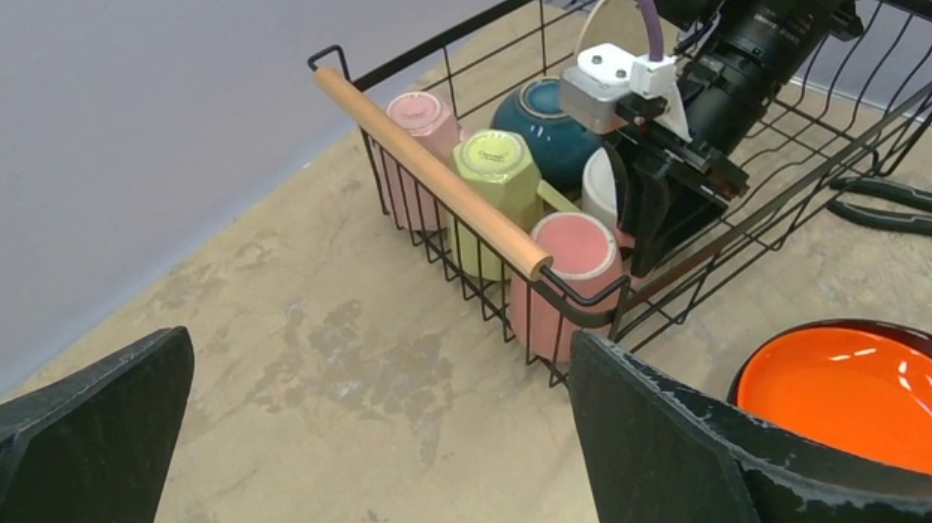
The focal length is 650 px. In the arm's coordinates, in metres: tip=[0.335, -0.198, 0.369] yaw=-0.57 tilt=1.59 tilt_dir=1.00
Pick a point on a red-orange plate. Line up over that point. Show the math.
Red-orange plate: at (842, 384)
Going straight down, the gripper lands: below the picture
Offset right in the picture ≈ 0.263 m
Offset up in the picture ≈ 0.146 m
Picture right, in the arm's axes = (cos(yaw), sin(yaw)) = (cos(-0.57), sin(-0.57)) = (0.842, -0.540)
Picture up, in the arm's axes = (-sin(yaw), cos(yaw)) = (0.540, 0.842)
Move = offset right × picture right + offset up × picture up = 0.263 × (0.842, -0.540) + 0.146 × (0.540, 0.842) = (0.300, -0.019) m
Goal = tip + move = (0.335, -0.198) + (0.300, -0.019) = (0.635, -0.217) m
Distance to move = √(0.300² + (-0.019)²) = 0.301 m
Lined up to begin with (within 0.02 m)? 0.301 ≥ 0.02, so no
